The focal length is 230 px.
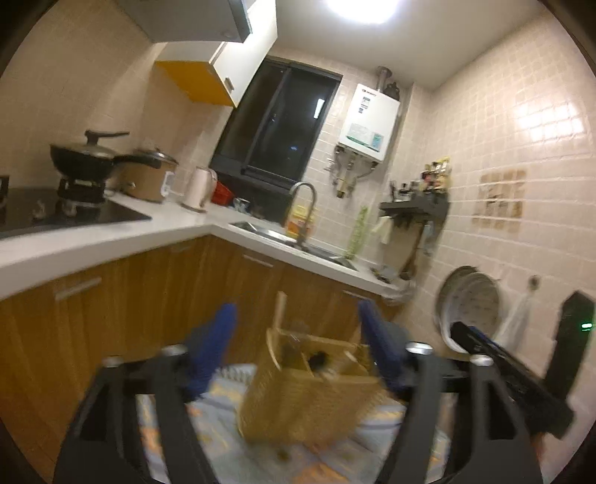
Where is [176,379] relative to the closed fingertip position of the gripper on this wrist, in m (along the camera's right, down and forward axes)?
(-0.043, 0.012, -0.068)

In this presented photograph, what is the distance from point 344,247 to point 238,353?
1020 mm

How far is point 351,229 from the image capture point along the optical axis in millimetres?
1623

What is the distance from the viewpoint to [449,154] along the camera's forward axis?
3.292 ft

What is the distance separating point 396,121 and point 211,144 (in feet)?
4.56

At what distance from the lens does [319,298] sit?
108.7 centimetres

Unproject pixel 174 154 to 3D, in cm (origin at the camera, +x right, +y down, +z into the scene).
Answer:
(-81.5, -61.3, 126.3)

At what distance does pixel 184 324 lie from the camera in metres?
1.08

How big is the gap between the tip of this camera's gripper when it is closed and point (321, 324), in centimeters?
105.2

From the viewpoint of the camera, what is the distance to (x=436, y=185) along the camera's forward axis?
3.171 ft

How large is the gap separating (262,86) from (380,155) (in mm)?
1092

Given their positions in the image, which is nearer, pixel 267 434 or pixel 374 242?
pixel 267 434

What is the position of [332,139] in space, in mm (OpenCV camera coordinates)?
(249, -788, 1526)

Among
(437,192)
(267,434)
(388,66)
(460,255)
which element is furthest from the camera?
(388,66)

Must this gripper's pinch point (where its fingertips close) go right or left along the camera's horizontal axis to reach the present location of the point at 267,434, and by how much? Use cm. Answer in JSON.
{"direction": "left", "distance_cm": 3.9}

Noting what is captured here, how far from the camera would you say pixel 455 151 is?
955 millimetres

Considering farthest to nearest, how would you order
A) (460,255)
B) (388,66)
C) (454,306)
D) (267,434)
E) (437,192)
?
(388,66) → (437,192) → (460,255) → (454,306) → (267,434)

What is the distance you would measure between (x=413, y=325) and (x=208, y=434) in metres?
0.99

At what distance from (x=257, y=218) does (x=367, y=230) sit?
0.79m

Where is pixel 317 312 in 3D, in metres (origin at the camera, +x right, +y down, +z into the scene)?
(0.099, 0.322, 1.100)

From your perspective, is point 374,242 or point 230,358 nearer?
point 230,358

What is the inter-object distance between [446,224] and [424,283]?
30.6cm

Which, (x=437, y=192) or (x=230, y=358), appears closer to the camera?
(x=437, y=192)

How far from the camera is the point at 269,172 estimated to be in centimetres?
161.3

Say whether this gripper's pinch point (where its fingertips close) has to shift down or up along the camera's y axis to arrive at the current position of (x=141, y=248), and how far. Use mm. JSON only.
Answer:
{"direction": "up", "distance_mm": 31}

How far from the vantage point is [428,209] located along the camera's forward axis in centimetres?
93.7

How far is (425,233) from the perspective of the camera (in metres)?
0.95
